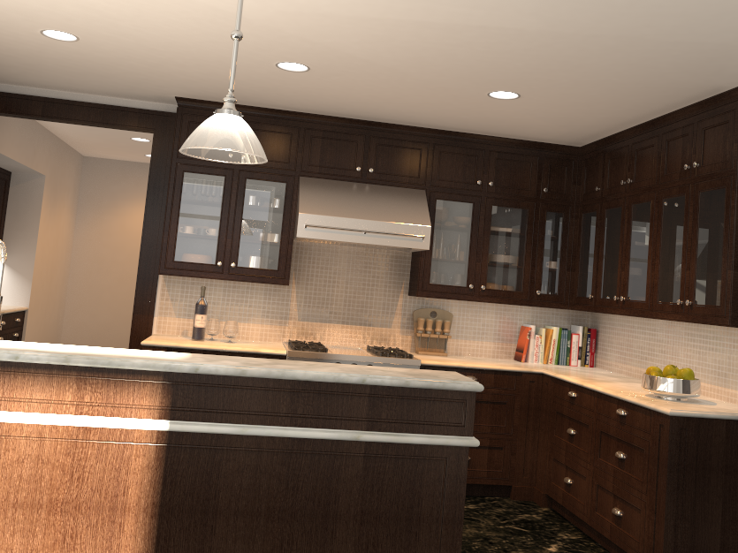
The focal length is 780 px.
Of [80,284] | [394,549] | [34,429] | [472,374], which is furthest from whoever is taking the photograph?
[80,284]

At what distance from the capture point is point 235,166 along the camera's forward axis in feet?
18.1

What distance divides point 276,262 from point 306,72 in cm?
157

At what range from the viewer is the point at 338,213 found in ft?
17.6

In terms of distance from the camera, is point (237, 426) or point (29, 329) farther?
point (29, 329)

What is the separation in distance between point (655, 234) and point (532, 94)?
1.16m

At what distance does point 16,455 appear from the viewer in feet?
8.11

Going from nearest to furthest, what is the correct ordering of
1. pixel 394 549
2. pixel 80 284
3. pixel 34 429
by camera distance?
pixel 34 429 → pixel 394 549 → pixel 80 284

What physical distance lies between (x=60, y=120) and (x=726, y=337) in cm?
470

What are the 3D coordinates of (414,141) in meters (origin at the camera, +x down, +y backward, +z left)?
(-1.00, -5.73, -0.34)

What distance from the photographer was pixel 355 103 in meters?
5.16

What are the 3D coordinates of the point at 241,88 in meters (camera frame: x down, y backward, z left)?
(-1.22, -5.03, 0.83)

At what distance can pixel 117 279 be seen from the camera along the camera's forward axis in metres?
9.10

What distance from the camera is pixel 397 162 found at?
5.72m

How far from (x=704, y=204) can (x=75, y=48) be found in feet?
12.0

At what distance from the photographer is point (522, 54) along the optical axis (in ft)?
12.4

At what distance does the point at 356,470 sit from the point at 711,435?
219 centimetres

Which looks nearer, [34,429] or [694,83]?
[34,429]

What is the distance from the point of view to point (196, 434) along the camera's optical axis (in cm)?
254

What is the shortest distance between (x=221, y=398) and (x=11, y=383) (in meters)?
0.64

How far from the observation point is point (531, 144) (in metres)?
5.87

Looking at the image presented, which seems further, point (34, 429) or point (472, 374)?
point (472, 374)

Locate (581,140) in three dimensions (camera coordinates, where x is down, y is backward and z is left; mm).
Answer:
(-1006, -5659, -1565)
